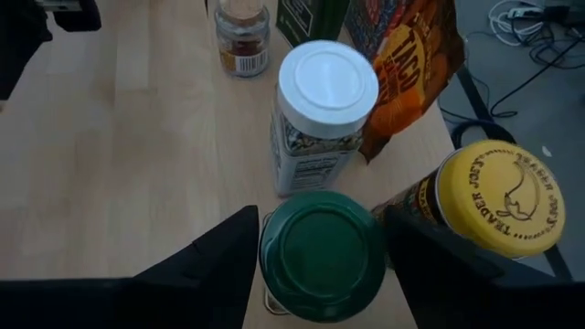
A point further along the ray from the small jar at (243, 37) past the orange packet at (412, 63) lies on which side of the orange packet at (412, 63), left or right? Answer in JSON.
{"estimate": "right"}

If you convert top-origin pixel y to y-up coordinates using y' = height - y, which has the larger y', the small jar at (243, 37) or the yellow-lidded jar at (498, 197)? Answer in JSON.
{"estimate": "the small jar"}

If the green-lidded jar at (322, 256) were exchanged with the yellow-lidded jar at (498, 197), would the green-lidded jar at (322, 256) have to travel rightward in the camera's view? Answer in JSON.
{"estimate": "yes"}

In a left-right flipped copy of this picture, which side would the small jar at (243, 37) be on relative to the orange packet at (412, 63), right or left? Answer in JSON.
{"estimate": "right"}

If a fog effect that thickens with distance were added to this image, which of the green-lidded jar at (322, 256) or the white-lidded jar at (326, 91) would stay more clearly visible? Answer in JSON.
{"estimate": "the green-lidded jar"}

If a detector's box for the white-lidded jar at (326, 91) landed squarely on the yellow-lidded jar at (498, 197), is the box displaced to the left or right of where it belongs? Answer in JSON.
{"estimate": "right"}

